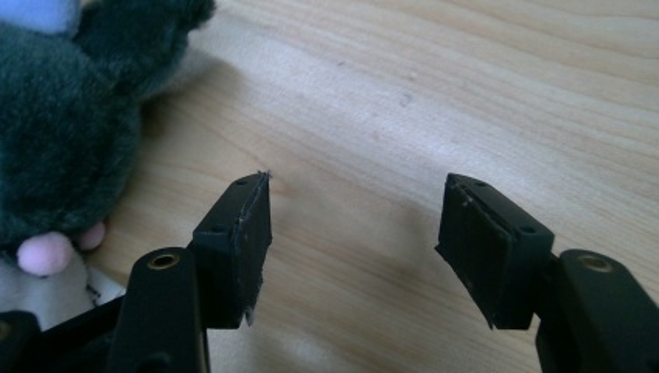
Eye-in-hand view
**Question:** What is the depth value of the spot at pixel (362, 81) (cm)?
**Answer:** Approximately 12.2 cm.

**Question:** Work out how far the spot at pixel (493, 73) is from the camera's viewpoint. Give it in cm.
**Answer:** It's roughly 12.4 cm from the lens.

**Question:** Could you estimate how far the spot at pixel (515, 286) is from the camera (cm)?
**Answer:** The spot at pixel (515, 286) sits about 6.9 cm away.

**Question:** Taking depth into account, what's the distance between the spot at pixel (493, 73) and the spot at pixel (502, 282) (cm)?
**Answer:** Estimated: 8.6 cm.

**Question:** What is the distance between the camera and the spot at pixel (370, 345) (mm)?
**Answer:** I'd say 108 mm.

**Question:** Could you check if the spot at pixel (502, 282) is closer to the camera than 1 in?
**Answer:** No.

